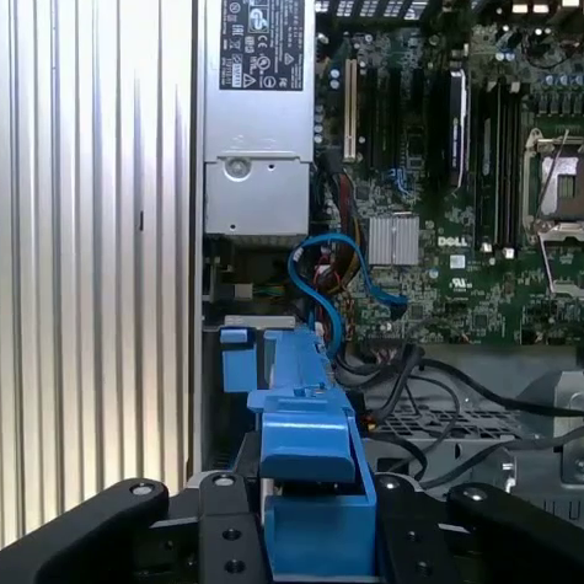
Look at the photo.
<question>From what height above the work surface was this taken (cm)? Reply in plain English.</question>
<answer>The lens's height over the work surface is 45.5 cm.</answer>
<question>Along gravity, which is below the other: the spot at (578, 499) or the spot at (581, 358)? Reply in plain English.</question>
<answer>The one that's lower is the spot at (581, 358).</answer>
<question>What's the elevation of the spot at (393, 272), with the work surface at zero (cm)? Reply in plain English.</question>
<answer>The spot at (393, 272) is 1.6 cm above the work surface.</answer>
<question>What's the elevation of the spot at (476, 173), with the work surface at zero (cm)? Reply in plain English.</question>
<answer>Measured up from the work surface, the spot at (476, 173) is at 1.9 cm.</answer>
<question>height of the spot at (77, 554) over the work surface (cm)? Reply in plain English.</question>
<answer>The spot at (77, 554) is 36.5 cm above the work surface.</answer>
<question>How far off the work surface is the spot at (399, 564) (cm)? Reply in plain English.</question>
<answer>Measured up from the work surface, the spot at (399, 564) is at 36.8 cm.</answer>
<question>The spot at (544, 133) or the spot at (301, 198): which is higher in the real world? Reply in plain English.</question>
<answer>The one that's higher is the spot at (301, 198).</answer>
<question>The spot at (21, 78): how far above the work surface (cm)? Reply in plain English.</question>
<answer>Relative to the work surface, the height of the spot at (21, 78) is 0.0 cm.</answer>
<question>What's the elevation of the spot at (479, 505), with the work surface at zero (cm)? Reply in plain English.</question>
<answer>Measured up from the work surface, the spot at (479, 505) is at 34.5 cm.</answer>
